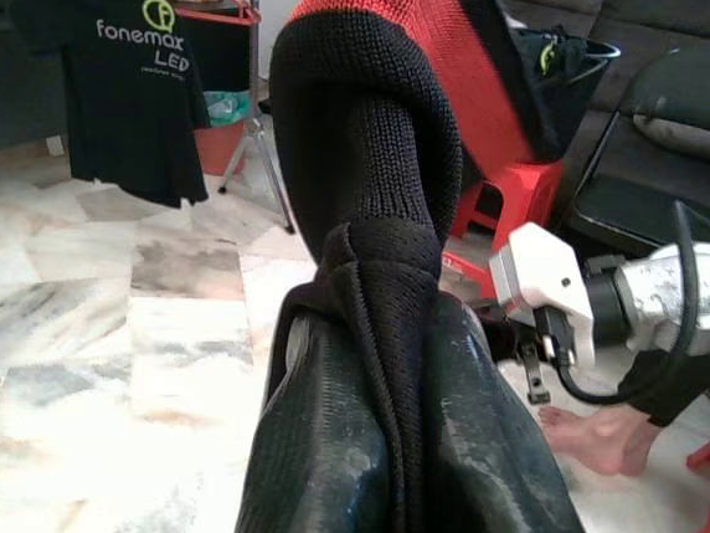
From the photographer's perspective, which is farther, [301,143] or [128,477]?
[128,477]

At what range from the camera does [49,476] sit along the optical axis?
928 millimetres

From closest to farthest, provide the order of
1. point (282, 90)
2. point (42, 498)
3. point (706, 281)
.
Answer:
point (282, 90) → point (706, 281) → point (42, 498)

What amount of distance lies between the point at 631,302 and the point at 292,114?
0.276 meters

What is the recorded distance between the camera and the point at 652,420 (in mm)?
920

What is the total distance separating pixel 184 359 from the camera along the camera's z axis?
1.188 meters

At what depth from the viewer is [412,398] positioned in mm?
63

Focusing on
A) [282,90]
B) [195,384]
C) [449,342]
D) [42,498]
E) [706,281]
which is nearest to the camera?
[449,342]

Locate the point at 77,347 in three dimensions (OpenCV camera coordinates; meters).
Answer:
(-0.659, 0.192, 1.177)

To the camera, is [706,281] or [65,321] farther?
[65,321]

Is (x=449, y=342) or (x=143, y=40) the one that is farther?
(x=143, y=40)

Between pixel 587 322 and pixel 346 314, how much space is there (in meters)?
0.248

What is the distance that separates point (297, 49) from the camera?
0.094 meters

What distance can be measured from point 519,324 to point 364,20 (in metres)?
0.238

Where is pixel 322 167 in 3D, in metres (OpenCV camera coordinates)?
(-0.007, -0.020, 0.104)

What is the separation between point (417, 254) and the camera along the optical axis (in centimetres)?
7.7

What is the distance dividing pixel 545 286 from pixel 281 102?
0.216 meters

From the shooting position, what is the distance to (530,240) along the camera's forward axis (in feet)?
0.965

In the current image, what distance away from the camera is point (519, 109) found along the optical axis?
14.0 cm

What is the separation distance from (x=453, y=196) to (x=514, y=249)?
201mm

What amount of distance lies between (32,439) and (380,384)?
1.169 metres

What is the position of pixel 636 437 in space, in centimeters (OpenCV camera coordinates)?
(54.6, 33.3, 97.2)

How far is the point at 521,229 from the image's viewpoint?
30.2cm
